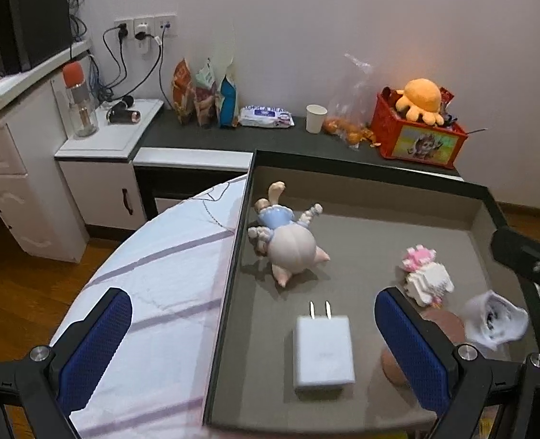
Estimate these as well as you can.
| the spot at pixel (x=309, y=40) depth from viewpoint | 89.2 cm |
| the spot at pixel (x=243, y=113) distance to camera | 102.6 cm |
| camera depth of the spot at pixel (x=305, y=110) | 109.8 cm |
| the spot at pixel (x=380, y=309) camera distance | 10.7 cm |
